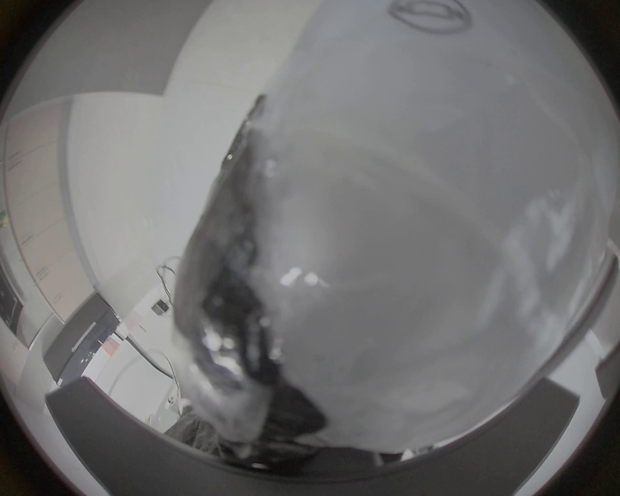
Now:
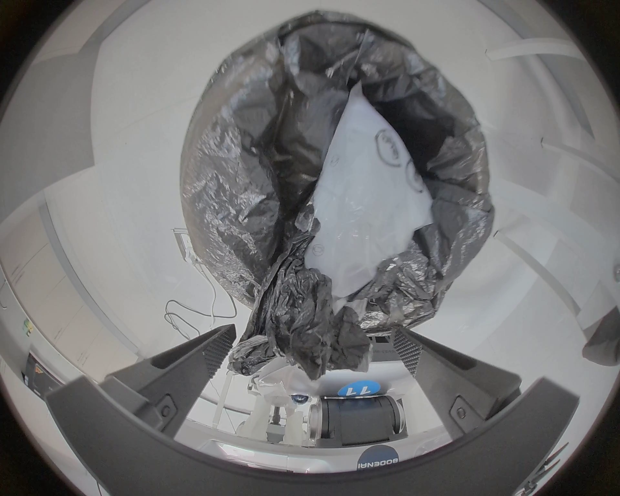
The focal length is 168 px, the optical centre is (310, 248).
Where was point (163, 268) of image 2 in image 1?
[191, 228]
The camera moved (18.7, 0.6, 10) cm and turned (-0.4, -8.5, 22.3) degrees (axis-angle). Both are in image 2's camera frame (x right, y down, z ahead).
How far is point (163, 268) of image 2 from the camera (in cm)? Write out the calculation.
Same point in image 1: (191, 228)
Lens distortion: too large to triangulate
Depth by eye ≈ 48.4 cm
